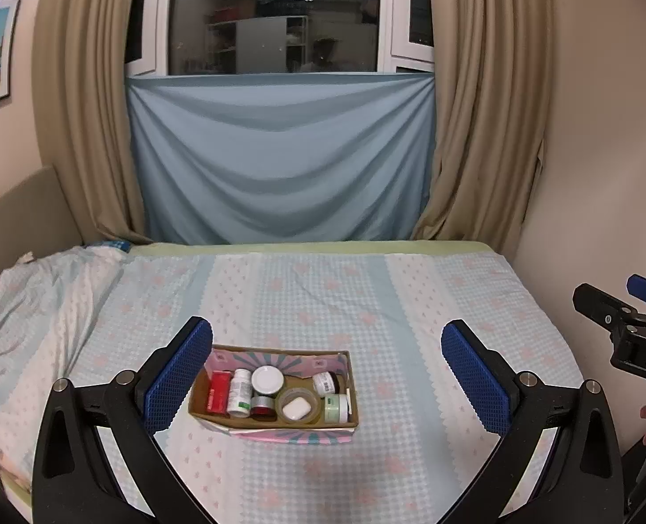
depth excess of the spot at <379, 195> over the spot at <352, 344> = 48 cm.
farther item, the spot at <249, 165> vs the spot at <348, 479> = The spot at <249, 165>.
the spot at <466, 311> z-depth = 74 cm.
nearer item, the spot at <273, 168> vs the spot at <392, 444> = The spot at <392, 444>.
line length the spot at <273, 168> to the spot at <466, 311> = 87 cm.
